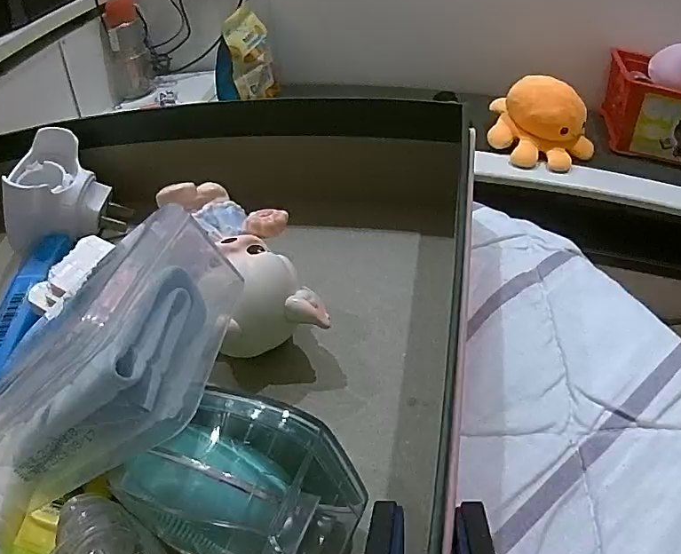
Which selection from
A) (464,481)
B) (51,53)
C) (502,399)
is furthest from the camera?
(51,53)

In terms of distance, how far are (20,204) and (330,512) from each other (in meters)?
0.22

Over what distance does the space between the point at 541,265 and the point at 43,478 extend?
0.659 feet

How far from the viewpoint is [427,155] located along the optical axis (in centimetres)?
23.5

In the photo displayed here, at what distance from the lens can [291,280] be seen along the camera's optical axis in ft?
0.59

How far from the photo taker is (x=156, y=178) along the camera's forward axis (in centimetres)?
26.7

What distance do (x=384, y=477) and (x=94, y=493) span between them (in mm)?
85

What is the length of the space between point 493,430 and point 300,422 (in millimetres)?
76

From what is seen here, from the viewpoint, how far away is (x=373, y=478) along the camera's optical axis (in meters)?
0.15

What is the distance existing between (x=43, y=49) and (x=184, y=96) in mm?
332

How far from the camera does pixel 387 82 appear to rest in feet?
3.85

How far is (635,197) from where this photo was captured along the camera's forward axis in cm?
80.6

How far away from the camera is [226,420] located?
11.8 cm

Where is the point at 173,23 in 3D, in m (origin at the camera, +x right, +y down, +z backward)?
(-0.407, -0.613, -1.167)

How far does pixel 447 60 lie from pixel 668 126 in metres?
0.48

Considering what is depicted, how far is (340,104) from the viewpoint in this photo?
236 millimetres

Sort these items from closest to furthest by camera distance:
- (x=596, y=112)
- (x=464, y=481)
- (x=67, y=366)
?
(x=67, y=366) < (x=464, y=481) < (x=596, y=112)

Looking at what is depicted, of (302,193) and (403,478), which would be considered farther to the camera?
(302,193)

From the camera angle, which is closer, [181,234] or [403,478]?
[181,234]

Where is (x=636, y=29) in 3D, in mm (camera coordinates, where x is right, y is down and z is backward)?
(574, -545, -934)

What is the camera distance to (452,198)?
0.24 meters

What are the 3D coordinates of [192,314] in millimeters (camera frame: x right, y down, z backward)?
(-32, 7, -116)

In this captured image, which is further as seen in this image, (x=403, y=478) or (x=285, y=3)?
(x=285, y=3)
